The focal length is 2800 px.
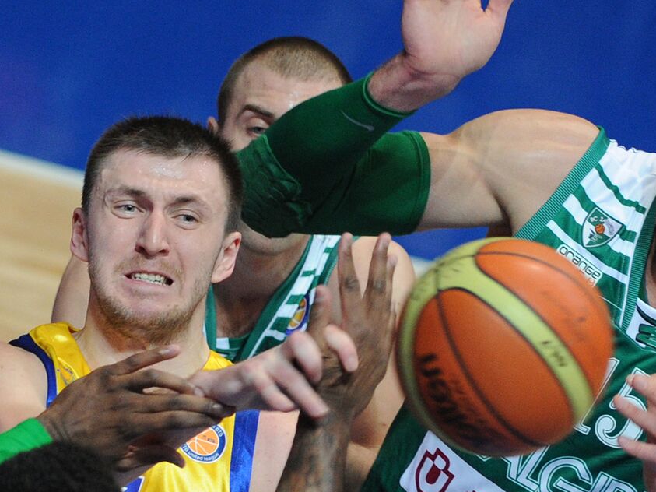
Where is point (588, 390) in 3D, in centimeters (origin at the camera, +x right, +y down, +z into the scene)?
(54, 30, 580)

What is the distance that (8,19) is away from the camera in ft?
62.0

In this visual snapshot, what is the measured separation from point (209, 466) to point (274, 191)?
0.87m

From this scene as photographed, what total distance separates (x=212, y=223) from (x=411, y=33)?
737 mm

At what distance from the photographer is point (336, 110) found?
6933 mm

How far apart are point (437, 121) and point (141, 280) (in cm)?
1132

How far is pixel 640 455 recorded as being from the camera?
17.1ft

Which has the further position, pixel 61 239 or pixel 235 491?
pixel 61 239

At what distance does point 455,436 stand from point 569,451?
1.06 meters

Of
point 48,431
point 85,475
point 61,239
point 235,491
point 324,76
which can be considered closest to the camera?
point 85,475

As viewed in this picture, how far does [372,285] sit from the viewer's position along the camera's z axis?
17.8 feet

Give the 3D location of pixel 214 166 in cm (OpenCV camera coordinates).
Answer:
(-29, -20, 718)

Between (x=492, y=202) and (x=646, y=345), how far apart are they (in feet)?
2.05

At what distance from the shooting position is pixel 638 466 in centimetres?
680

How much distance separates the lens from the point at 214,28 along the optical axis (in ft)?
64.0

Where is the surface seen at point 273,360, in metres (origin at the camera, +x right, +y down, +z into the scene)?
(-0.10, 0.21, 5.10)

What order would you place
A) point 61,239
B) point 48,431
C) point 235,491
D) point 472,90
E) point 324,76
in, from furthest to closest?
point 472,90 → point 61,239 → point 324,76 → point 235,491 → point 48,431

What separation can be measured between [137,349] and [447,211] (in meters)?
0.98

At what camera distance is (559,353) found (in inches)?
225

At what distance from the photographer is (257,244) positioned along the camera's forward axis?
9.13m

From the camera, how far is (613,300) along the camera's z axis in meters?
6.91

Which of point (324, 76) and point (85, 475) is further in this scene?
point (324, 76)

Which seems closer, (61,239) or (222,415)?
(222,415)
